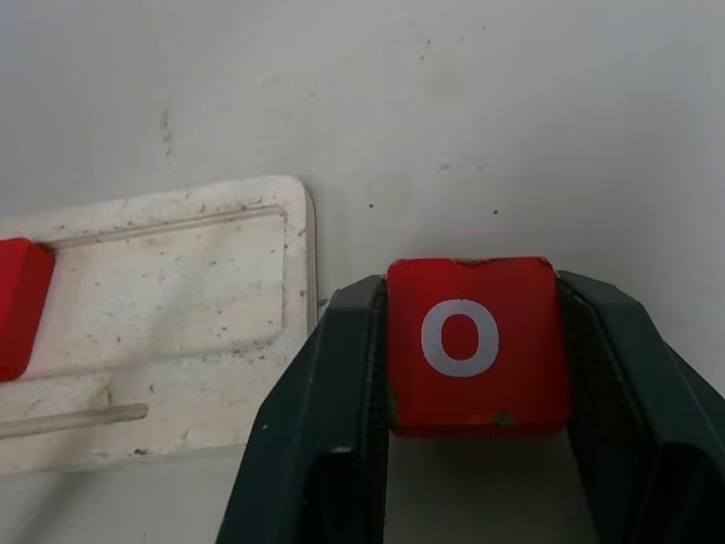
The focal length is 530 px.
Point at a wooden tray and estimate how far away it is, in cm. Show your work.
Pixel: (199, 342)
Endpoints: (33, 343), (316, 301)
Size in the image = √((316 − 33)² + (343 − 301)²) = 286 px
Real size ≈ 6.2 cm
Depth = focal length × real size / size in the image = 530 × 6.2 / 286 = 11.5 cm
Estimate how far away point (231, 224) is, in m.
0.118
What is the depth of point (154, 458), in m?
0.097
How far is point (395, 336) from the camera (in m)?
0.089
